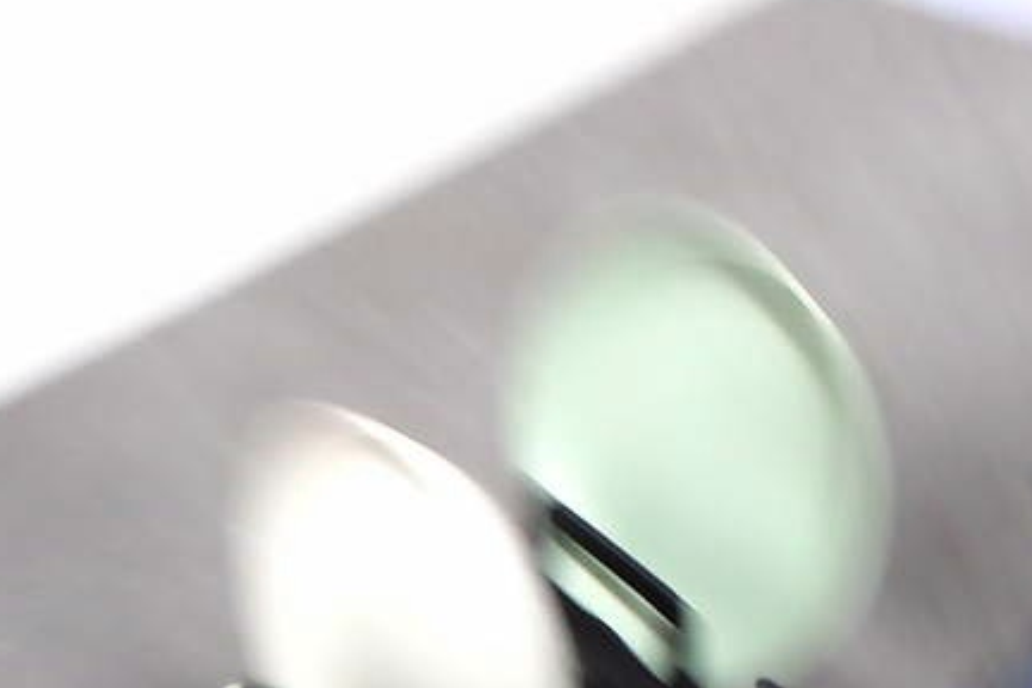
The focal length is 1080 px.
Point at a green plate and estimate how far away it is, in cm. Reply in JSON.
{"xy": [693, 409], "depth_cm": 48.5}
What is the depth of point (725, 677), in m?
0.510
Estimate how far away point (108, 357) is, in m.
0.764
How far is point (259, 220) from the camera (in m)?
0.819
